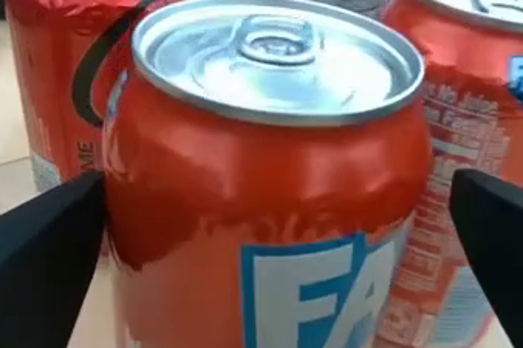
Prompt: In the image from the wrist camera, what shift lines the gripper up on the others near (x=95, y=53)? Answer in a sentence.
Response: You'd go 5.6 cm left and 1.5 cm up.

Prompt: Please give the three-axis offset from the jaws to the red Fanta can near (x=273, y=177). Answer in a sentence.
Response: You'd move 0.5 cm left, 1.1 cm up and 1.6 cm back.

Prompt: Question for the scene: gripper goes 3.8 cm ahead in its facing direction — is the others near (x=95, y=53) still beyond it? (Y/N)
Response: Y

